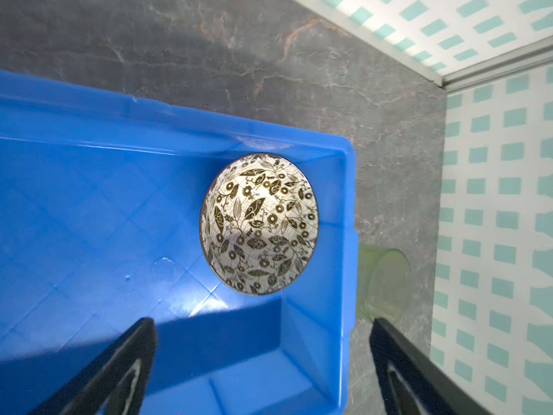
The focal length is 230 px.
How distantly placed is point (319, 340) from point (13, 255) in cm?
26.6

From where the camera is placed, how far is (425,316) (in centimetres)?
50.5

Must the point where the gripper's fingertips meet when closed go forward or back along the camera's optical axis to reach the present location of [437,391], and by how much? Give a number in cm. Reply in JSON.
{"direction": "back", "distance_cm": 3.0}

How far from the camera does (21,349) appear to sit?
0.543 ft

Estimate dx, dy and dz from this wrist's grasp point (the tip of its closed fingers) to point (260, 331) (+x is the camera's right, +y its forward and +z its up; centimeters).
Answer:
(-1.3, 18.4, -8.9)

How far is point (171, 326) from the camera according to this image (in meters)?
0.223

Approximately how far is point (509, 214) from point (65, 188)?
2.206 feet

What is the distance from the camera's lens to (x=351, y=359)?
38.5cm

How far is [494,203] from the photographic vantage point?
484mm

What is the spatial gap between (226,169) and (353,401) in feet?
1.372

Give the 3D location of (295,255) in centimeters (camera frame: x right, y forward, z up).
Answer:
(1.8, 23.5, -4.4)

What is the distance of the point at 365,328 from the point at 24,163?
0.464 metres

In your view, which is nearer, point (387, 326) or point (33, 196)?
point (387, 326)

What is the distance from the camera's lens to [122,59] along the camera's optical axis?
0.191m

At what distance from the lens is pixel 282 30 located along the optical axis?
0.277 metres

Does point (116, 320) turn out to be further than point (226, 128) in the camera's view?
Yes

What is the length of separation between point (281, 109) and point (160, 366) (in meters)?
0.288

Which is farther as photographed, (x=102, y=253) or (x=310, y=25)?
(x=310, y=25)

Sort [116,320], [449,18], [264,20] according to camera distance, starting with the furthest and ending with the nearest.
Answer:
1. [449,18]
2. [264,20]
3. [116,320]

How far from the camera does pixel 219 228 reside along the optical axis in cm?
22.6

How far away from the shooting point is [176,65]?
0.215 m

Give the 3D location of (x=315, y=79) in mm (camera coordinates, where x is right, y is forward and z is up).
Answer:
(50, 309, 160)

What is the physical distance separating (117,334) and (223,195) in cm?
14.8

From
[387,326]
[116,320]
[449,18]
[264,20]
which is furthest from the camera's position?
[449,18]

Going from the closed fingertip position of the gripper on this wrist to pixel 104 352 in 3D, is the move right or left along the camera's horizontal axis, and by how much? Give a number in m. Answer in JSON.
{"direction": "left", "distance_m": 0.047}

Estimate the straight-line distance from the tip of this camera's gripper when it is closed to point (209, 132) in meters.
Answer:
0.109

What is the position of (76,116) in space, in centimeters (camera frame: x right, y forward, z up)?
(-10.4, 11.1, 4.4)
